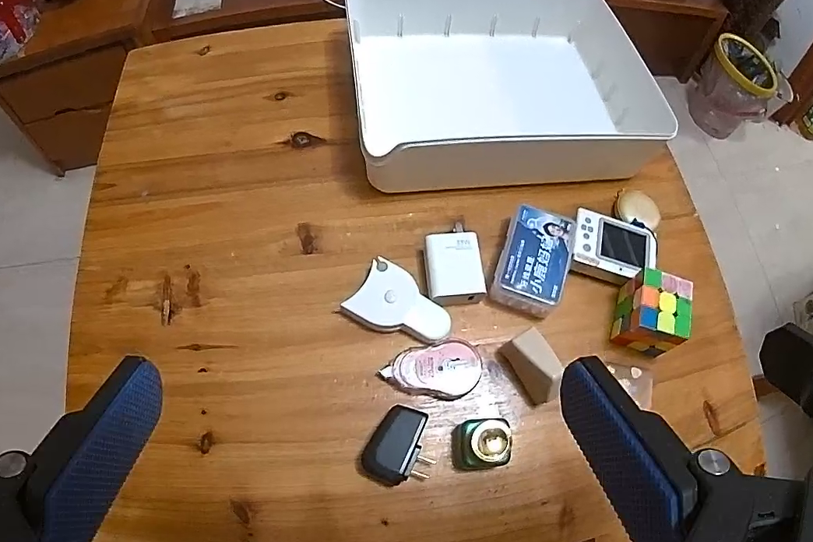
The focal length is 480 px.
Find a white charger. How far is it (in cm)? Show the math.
Pixel: (454, 269)
Endpoints: (447, 232), (458, 302)
Span in the image = sqrt((458 - 447)^2 + (302 - 232)^2) = 71 px
Real span ≈ 5.8 cm
Distance from the camera = focal length * real span / span in the image = 480 * 5.8 / 71 = 39.2 cm
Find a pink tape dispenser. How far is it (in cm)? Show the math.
Pixel: (438, 366)
Endpoints: (390, 384), (483, 363)
Span in the image = sqrt((483 - 390)^2 + (384 - 363)^2) = 95 px
Real span ≈ 7.3 cm
Distance from the camera = focal length * real span / span in the image = 480 * 7.3 / 95 = 36.9 cm
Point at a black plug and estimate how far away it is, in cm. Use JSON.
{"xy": [395, 444], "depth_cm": 31.3}
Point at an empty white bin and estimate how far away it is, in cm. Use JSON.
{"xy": [497, 86], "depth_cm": 50.6}
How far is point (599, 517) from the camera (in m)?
0.29
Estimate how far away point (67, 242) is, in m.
1.14
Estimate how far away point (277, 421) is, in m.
0.34
